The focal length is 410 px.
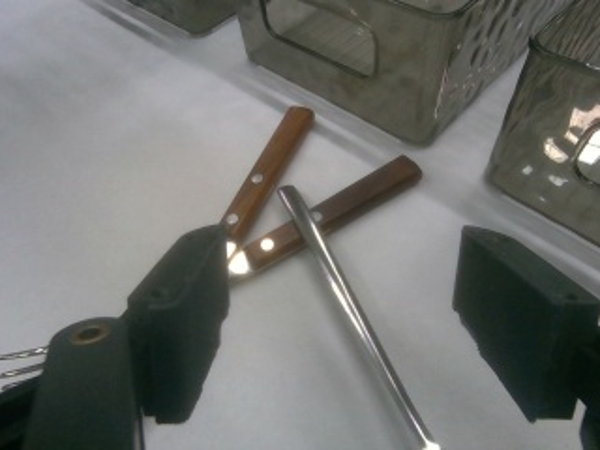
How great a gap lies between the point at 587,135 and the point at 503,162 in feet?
0.134

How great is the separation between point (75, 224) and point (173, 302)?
0.183 m

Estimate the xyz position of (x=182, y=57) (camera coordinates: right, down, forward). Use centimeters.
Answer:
(-8.6, -12.4, 30.1)

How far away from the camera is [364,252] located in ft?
0.635

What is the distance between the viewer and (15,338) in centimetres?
18.5

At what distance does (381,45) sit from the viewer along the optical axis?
19.2 cm

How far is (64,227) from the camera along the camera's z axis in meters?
0.219

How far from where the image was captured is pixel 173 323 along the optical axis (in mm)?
66

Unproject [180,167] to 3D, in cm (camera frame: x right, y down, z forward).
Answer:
(-6.9, -3.3, 23.7)

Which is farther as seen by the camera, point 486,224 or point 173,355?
point 486,224

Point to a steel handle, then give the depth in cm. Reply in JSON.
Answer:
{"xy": [349, 310], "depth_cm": 17.5}

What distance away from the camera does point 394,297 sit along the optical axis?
0.587 ft

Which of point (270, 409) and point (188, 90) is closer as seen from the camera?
point (270, 409)

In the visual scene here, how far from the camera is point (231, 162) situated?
0.771 ft

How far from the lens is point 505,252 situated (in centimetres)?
8.5

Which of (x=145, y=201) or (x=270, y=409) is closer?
(x=270, y=409)

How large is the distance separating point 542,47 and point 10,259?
0.260m

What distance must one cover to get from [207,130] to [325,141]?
2.94 inches
